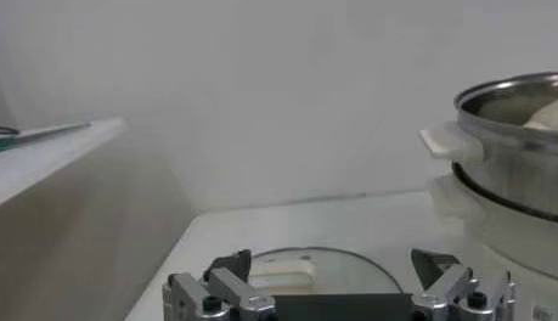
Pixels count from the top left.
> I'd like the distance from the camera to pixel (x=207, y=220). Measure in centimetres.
Around 74.8 centimetres
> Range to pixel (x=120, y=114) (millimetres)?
Around 734 millimetres
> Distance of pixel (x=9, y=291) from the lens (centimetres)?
Around 88.6 centimetres
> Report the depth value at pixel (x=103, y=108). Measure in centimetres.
Around 73.4 centimetres
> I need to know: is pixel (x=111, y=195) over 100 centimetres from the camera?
Nope
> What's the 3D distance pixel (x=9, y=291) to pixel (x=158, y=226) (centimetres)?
Around 37.5 centimetres
